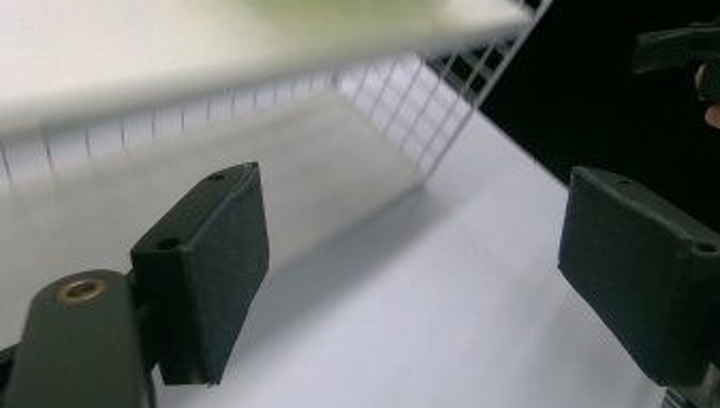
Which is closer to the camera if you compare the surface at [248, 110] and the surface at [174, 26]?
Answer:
the surface at [174, 26]
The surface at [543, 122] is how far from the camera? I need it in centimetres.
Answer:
approximately 104.2 cm
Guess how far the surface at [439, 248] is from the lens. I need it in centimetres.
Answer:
approximately 44.1 cm
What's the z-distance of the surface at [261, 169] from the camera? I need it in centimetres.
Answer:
approximately 40.4 cm
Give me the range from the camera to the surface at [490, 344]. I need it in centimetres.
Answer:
approximately 38.9 cm
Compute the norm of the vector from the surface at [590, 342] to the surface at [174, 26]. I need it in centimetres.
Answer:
approximately 44.0 cm
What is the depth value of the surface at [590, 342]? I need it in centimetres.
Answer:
approximately 43.5 cm
